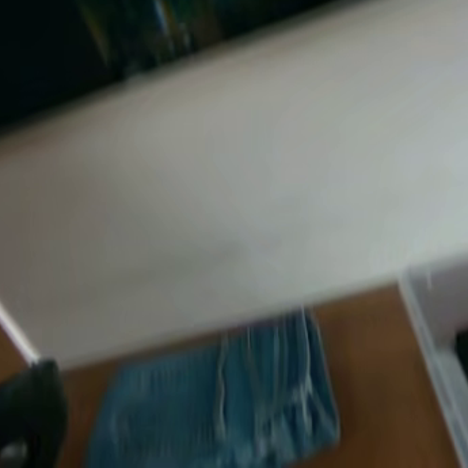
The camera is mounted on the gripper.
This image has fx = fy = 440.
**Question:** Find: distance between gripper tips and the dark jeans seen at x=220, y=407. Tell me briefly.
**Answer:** 0.436 meters in a straight line.

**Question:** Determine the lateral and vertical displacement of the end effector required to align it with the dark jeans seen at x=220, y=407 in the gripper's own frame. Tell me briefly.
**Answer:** The gripper should go 0.070 meters left and 0.327 meters down.

